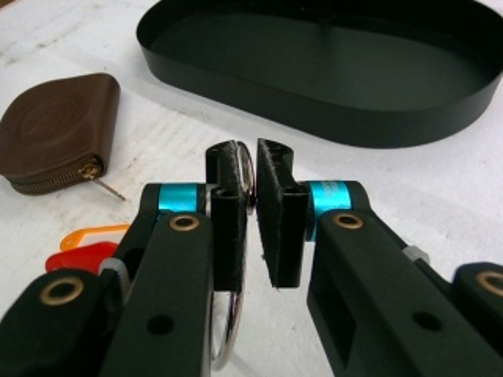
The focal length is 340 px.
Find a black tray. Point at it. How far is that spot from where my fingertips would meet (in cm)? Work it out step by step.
Where the fingertips would meet: pixel (245, 208), depth ≈ 11.2 cm
Black tray: pixel (324, 63), depth ≈ 27.3 cm
Forward = object depth − fingertip depth = 27.3 − 11.2 = 16.1 cm
Right of the fingertips ≈ 7.6 cm
Down from the fingertips ≈ -10.6 cm
Distance = √(forward² + right² + down²) = √(16.1² + 7.6² + (-10.6)²) = 20.7 cm
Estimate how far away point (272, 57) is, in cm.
29.3
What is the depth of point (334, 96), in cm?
24.5
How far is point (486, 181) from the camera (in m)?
0.182
